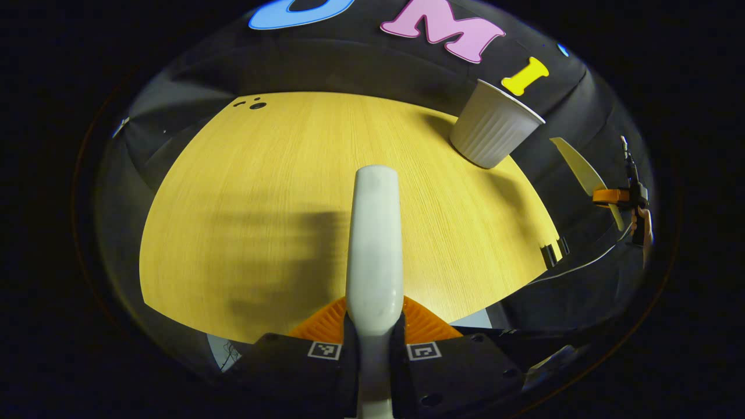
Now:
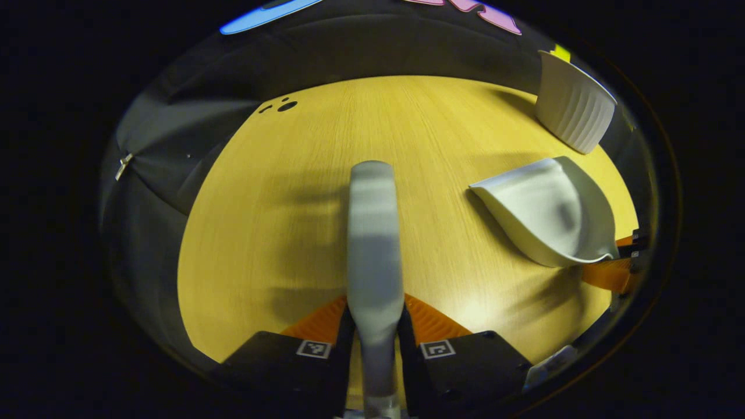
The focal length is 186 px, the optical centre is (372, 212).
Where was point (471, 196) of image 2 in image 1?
hidden
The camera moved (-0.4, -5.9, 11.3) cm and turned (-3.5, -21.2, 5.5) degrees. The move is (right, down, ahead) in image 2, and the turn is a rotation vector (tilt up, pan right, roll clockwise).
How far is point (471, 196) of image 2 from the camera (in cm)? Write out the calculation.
Match in image 1: hidden, so can't triangulate
Estimated depth ≈ 18.8 cm
